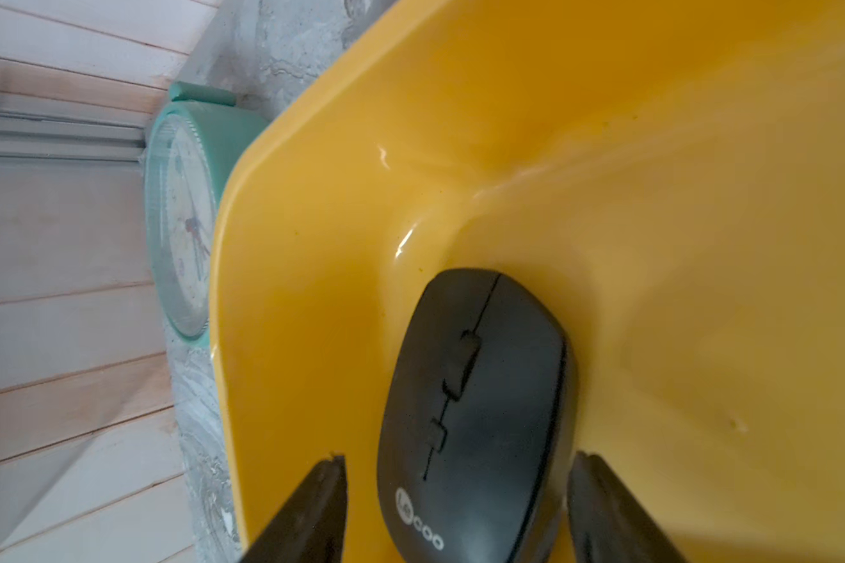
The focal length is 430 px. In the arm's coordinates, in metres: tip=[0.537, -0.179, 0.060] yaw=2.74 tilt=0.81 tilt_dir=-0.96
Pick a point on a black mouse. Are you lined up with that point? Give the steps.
Black mouse: pixel (472, 433)
Going straight down, the gripper lands at: (494, 445)
Offset right in the image ~ -0.008 m
Offset up in the image ~ 0.000 m
Image right, in the arm's axes = (cos(yaw), sin(yaw)) = (cos(2.74), sin(2.74)) = (-0.920, 0.391)
Image up, in the arm's axes = (-sin(yaw), cos(yaw)) = (-0.391, -0.920)
Move = offset right * image right + offset up * image up = -0.008 * (-0.920, 0.391) + 0.000 * (-0.391, -0.920) = (0.007, -0.003) m
New position = tip + move = (0.537, -0.179) + (0.007, -0.003) = (0.544, -0.182) m
Distance to move = sqrt(0.007**2 + (-0.003)**2) = 0.008 m
Lined up (within 0.02 m)? 0.008 < 0.02, so yes
